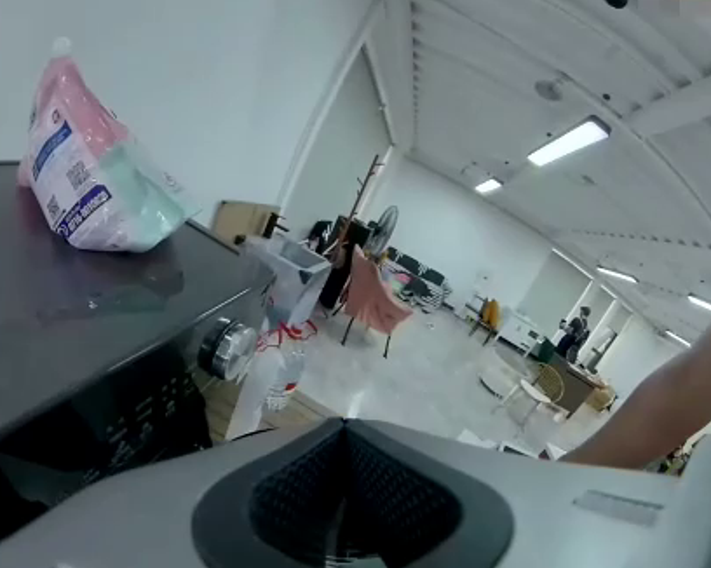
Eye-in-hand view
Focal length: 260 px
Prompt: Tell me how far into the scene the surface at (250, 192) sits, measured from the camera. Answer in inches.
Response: It's roughly 53.9 inches from the lens.

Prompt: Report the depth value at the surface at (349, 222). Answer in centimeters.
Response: I'd estimate 240.1 centimeters.

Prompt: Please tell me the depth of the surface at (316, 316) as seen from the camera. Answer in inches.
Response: 105.4 inches.

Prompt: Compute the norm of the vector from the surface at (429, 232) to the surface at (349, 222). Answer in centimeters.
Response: Close to 342.5 centimeters.

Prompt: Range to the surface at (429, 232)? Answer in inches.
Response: Its depth is about 211.9 inches.

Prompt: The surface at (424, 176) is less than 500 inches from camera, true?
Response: yes

